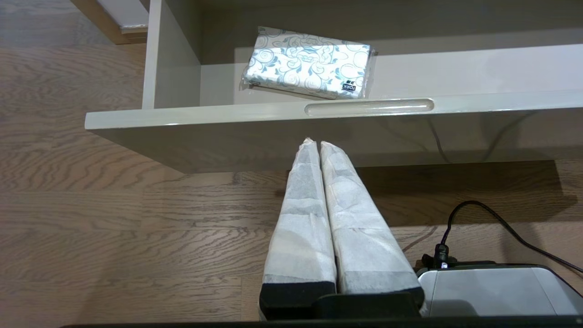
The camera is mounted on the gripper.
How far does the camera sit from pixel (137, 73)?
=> about 97.7cm
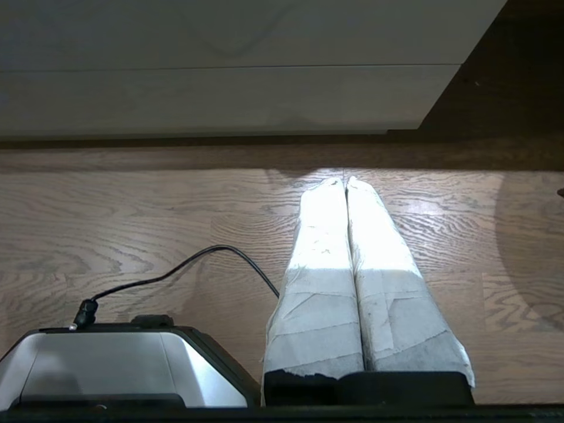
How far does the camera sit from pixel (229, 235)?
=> about 85.6cm
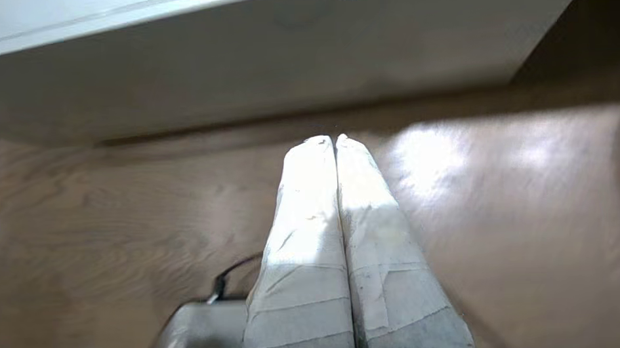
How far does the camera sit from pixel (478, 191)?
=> about 91.6cm
